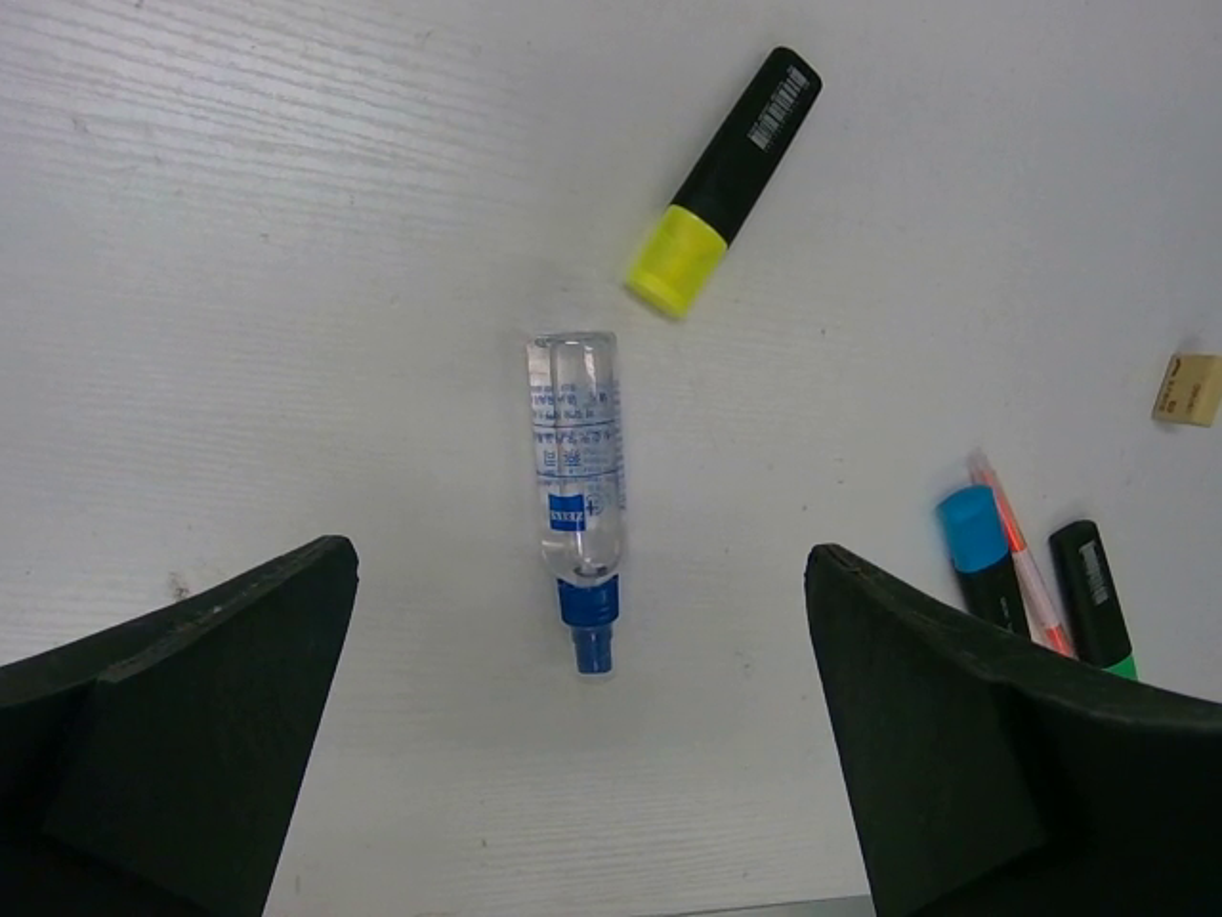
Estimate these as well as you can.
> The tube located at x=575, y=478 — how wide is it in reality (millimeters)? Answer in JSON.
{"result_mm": 31}
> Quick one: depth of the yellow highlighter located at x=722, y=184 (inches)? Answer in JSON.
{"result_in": 10.6}
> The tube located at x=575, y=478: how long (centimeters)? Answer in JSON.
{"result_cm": 12.8}
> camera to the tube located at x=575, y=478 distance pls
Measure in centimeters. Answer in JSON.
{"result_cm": 25.8}
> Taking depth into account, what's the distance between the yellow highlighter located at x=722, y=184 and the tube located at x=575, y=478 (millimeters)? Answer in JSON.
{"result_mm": 119}
